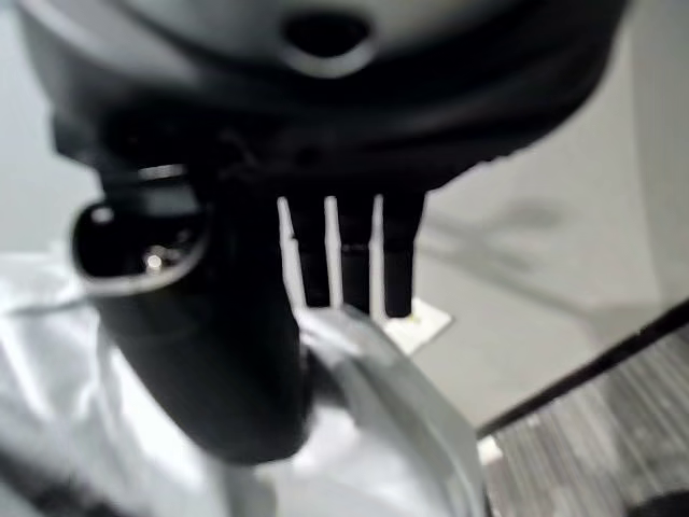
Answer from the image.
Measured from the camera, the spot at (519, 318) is 0.599 meters away.
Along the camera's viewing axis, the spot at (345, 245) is 0.126 meters out.
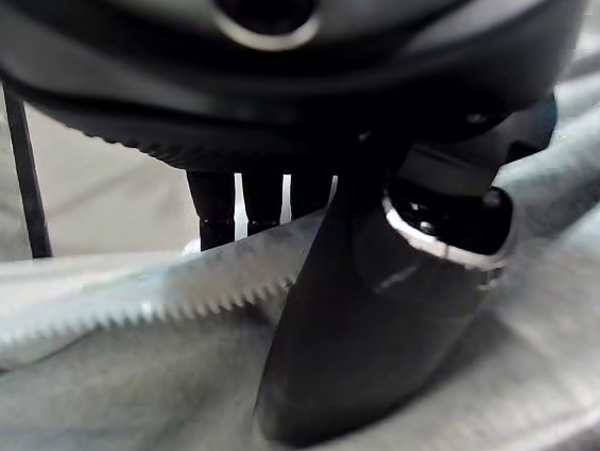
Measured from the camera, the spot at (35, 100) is 0.060 meters away.
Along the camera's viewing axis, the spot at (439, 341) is 0.072 meters out.
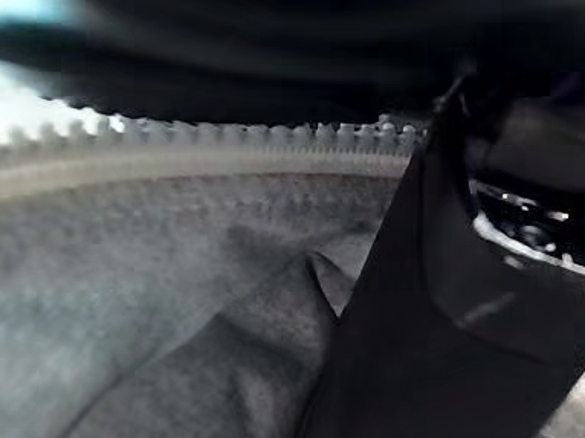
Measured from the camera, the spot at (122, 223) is 0.084 meters away.
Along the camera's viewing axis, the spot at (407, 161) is 0.081 meters out.
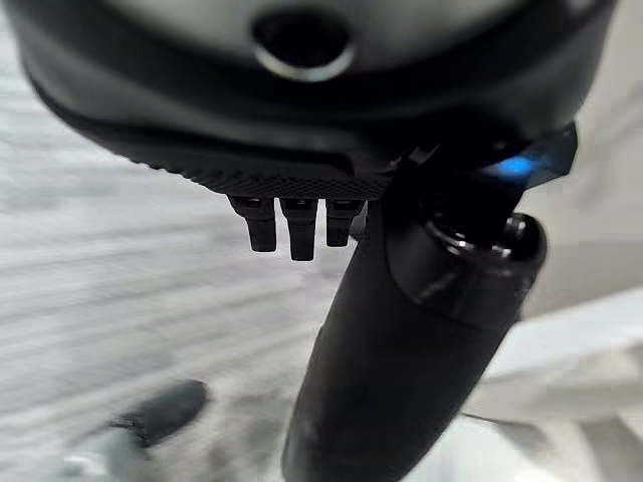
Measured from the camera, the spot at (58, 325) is 0.506 meters away.
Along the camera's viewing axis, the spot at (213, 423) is 0.544 meters out.
